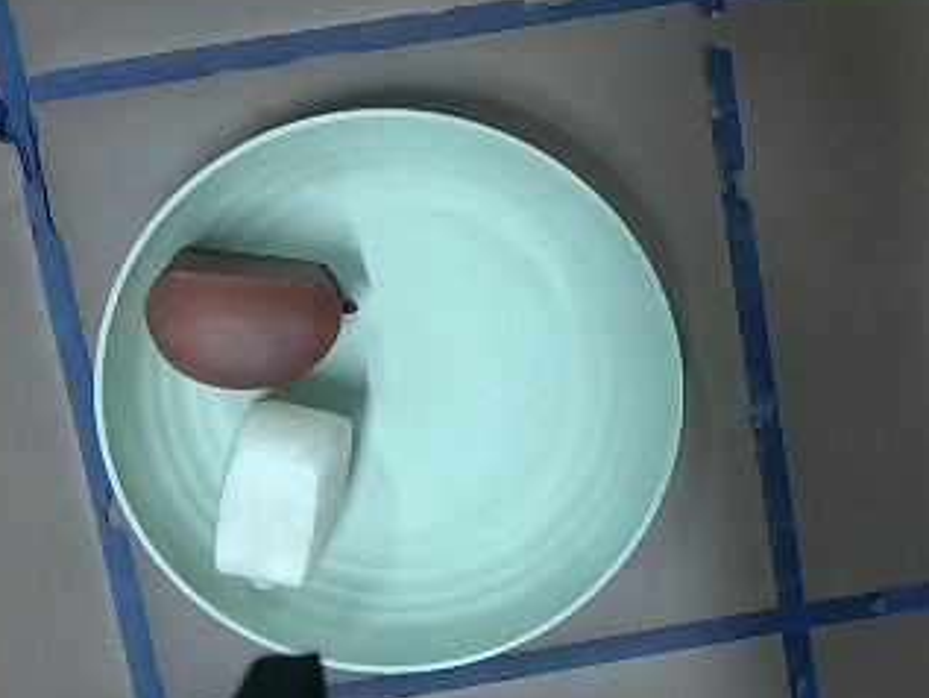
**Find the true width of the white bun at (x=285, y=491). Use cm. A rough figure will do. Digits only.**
4

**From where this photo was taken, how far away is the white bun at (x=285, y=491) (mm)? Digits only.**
451

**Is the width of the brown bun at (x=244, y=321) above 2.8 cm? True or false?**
True

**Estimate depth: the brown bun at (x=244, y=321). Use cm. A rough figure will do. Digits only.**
45

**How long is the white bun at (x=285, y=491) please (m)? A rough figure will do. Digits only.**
0.06

